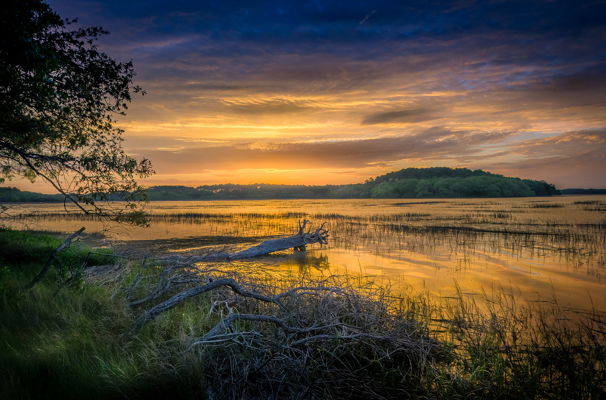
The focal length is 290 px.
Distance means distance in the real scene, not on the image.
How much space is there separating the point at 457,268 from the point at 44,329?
1220 cm

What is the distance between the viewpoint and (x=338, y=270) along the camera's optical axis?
11.5m

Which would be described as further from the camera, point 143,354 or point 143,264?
point 143,264

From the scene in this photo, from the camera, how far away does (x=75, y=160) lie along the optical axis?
281 inches

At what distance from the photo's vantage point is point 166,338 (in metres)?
4.53

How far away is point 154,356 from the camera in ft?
12.4

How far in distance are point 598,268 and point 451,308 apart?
8.77 m

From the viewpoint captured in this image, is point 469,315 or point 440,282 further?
point 440,282

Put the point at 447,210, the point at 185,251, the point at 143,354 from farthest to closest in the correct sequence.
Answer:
the point at 447,210 → the point at 185,251 → the point at 143,354

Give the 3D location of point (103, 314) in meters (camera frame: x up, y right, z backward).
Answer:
(-2.05, -3.57, -5.18)

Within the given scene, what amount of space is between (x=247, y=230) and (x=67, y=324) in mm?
20727

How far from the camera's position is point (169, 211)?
47.9 m

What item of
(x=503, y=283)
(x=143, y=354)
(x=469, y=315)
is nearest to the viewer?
(x=143, y=354)

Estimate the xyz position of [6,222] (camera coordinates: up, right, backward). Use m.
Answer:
(-2.64, -34.27, -33.56)

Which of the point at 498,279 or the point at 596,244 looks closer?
the point at 498,279

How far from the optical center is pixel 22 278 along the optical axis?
711cm

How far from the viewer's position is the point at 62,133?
7.15 meters

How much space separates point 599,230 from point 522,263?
13.9 meters

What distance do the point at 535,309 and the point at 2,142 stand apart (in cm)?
1289

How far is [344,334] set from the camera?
445 centimetres

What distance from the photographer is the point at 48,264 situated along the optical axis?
19.6 feet

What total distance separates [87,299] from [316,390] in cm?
488

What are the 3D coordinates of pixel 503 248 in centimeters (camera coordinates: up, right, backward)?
(-254, 1048, -1516)
